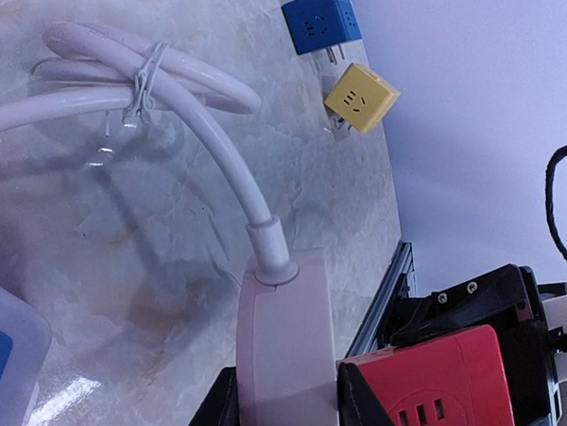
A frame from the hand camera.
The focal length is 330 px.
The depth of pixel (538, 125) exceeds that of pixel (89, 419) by 388 mm.
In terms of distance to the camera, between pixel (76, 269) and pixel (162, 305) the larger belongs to pixel (162, 305).
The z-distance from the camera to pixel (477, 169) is 607 mm.
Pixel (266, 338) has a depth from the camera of 87 mm.
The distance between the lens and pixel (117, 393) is 138 mm.
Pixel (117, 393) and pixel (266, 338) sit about 110 mm from each other.
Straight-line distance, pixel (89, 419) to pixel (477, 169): 719 mm.
